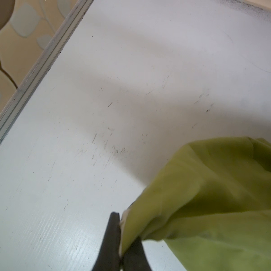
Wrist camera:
1. how far behind the point at [93, 182], depth-wise, is the point at [137, 63]? Roughly is fine.
Estimated 0.07 m.
2. Is the point at [135, 56] nearer to the point the photo was taken from than the point at [28, 147]?
no
3. I want to know how far the point at [155, 30] is from the camera. Roughly is fine.
Estimated at 0.34 m.
